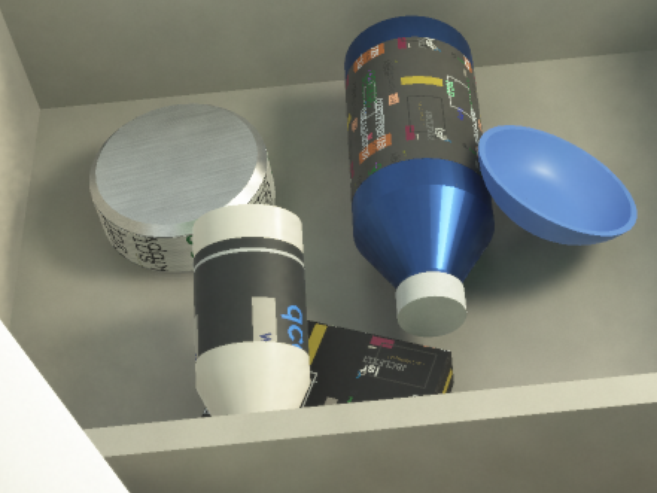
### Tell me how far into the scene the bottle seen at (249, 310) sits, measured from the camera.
About 56 centimetres.

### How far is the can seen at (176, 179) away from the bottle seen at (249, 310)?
About 13 centimetres.

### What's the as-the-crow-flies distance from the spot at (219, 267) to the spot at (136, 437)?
About 11 centimetres.

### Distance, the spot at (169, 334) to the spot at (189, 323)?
About 1 centimetre.

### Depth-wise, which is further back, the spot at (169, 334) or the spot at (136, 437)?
The spot at (169, 334).

